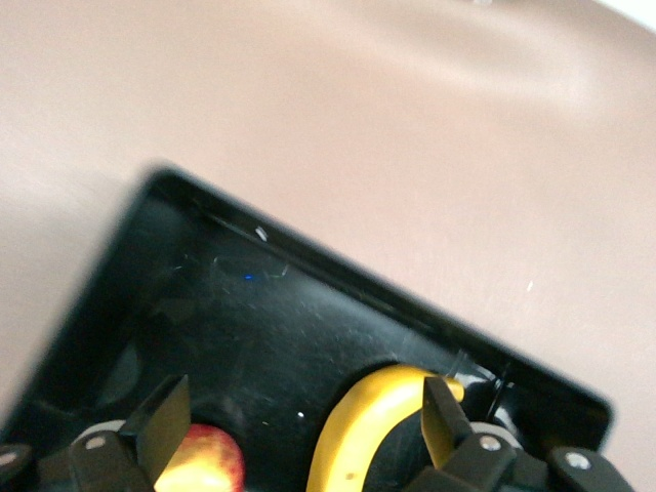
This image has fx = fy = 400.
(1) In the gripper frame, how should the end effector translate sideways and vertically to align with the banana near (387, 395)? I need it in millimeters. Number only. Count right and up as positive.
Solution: 51, -51
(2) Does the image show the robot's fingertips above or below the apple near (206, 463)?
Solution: above
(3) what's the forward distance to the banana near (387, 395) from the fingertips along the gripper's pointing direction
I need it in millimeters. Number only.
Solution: 115
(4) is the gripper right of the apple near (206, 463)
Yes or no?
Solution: yes
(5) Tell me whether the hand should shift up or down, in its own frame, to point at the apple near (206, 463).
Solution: down
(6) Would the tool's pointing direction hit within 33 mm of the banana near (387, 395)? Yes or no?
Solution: no
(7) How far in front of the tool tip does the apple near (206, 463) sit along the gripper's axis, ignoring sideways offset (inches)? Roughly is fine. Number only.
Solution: 3
